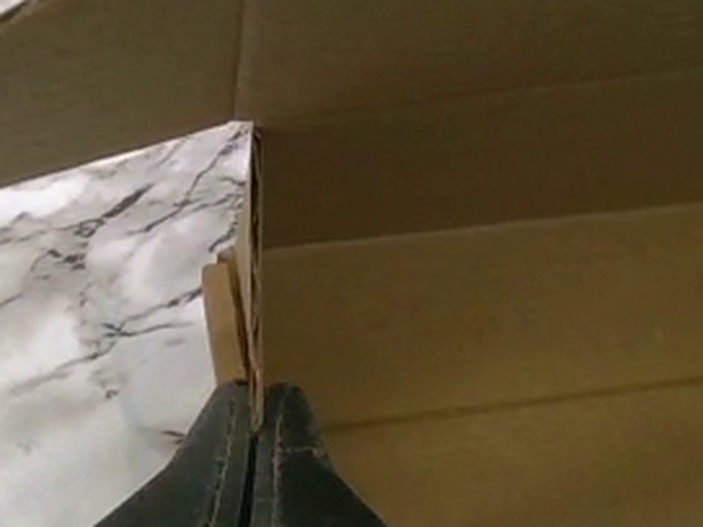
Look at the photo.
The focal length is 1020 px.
**Question:** I'm trying to figure out how much farther back point (86, 226) is than point (290, 184). Any idea? Answer in a sentence.
**Answer:** It's 6.7 cm deeper.

**Question:** So how far away from us is point (683, 357) in this picture? Tell me briefly.
**Answer:** Around 23.6 cm.

**Question:** Give me the direct distance from point (536, 507) to point (86, 226). Answer in a sentence.
**Answer:** I'd say 12.1 cm.

**Question:** How far apart are point (683, 357) and point (492, 298) in real space, point to point? Answer in a sentence.
**Answer:** That's roughly 5.2 cm.

**Question:** Who is nearer to the camera, point (492, 298) or point (657, 16)? Tell me briefly.
**Answer:** Going with point (657, 16).

**Question:** What distance separates point (536, 507) from the camera? Tell me briefly.
**Answer:** 22.2 cm, roughly.

